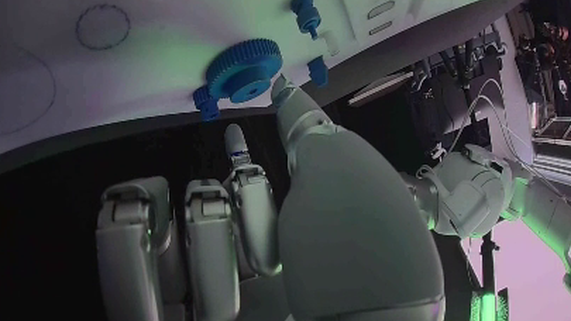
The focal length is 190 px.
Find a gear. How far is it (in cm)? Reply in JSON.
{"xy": [246, 76], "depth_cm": 12.7}
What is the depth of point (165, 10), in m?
0.062
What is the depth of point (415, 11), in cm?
14.3
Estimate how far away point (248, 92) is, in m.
0.144
